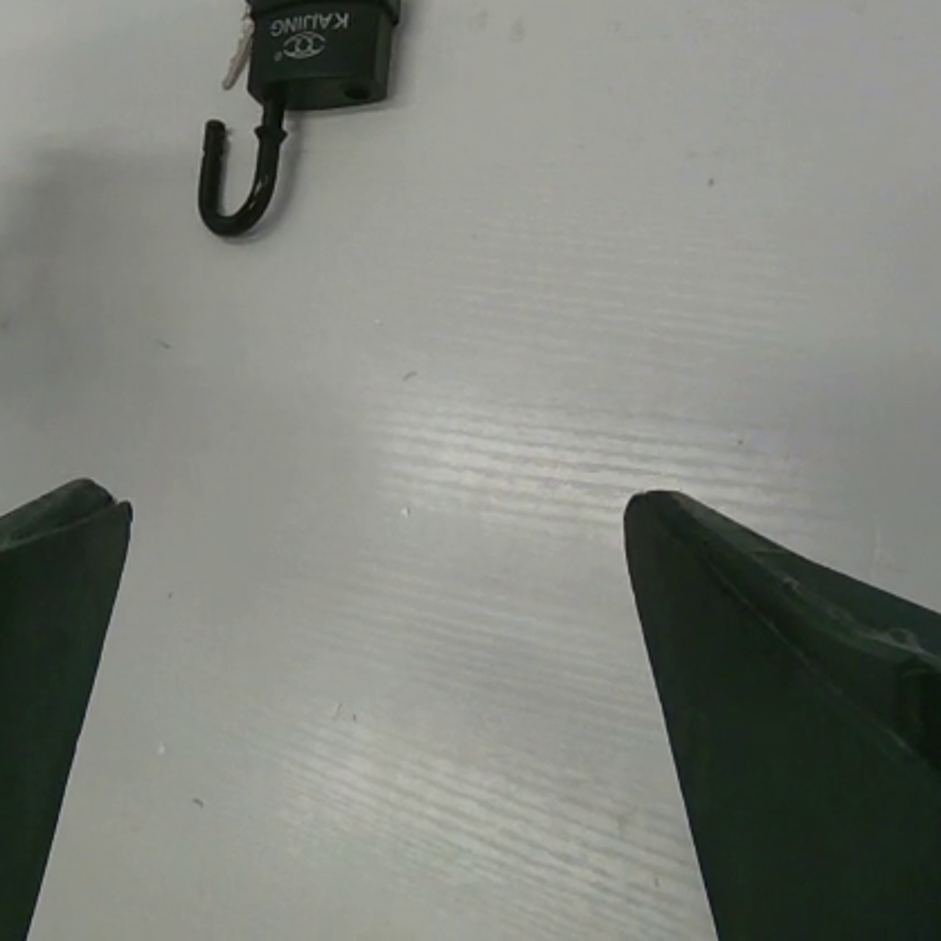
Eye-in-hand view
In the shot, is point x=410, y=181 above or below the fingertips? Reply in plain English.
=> Point x=410, y=181 appears above the fingertips in the shot.
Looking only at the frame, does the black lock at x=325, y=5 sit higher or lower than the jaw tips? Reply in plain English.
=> In the frame, the black lock at x=325, y=5 appears higher than the jaw tips.
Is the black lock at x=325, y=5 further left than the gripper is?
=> yes
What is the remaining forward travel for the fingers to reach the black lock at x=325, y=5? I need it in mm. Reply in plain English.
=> The black lock at x=325, y=5: 239 mm.
